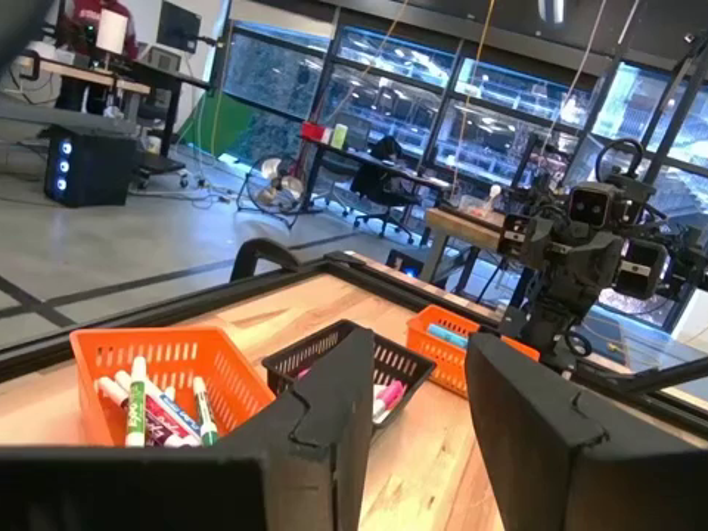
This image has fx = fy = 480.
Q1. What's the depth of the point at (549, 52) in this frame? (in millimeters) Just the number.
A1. 3949

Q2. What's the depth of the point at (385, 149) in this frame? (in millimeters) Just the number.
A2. 4571

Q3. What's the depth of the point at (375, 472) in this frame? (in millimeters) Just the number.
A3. 380

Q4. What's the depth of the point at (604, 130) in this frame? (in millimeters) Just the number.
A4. 3942

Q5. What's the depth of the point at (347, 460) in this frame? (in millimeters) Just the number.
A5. 69

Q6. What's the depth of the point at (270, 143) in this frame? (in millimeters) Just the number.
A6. 5046

